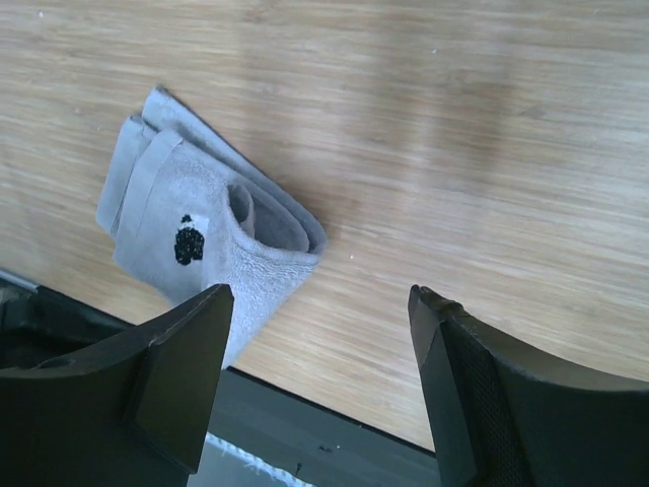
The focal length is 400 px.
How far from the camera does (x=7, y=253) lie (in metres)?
0.433

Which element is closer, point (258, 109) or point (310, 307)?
point (258, 109)

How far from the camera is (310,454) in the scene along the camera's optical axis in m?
0.355

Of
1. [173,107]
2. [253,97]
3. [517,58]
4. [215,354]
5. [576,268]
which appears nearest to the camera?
[215,354]

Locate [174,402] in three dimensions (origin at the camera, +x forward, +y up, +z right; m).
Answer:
(0.094, -0.038, -0.036)

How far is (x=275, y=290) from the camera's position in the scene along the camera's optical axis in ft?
0.748

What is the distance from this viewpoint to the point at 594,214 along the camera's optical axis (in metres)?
0.178

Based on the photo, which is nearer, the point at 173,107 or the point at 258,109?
the point at 258,109

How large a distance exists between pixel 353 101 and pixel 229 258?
10.7cm

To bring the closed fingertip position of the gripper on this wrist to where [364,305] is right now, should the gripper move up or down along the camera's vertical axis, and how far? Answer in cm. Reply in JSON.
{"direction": "down", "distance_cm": 2.3}

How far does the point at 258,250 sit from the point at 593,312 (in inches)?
6.85

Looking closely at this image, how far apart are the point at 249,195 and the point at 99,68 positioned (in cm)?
14.0

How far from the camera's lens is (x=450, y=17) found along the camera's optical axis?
0.167 m

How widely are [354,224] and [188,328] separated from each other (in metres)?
0.145

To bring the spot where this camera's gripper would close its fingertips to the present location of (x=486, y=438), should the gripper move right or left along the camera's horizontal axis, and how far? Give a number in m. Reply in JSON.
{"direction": "right", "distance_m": 0.035}

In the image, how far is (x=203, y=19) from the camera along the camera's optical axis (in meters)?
0.215

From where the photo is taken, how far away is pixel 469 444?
0.089 meters

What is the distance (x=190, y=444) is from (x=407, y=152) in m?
0.159

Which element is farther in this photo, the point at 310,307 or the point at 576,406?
the point at 310,307

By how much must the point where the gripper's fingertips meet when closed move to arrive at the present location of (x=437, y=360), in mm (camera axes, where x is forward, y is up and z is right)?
(-36, -16, 35)

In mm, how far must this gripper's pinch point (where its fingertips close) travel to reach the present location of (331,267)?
105

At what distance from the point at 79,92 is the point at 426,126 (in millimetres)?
244

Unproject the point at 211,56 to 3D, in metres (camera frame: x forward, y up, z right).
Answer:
(0.223, 0.105, -0.065)

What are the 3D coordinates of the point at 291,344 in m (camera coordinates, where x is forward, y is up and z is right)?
(0.304, -0.078, -0.026)

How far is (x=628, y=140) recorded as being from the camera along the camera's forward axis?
0.161 metres

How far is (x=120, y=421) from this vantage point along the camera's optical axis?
0.070 metres

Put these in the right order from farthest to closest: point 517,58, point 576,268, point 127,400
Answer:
point 576,268 > point 517,58 > point 127,400
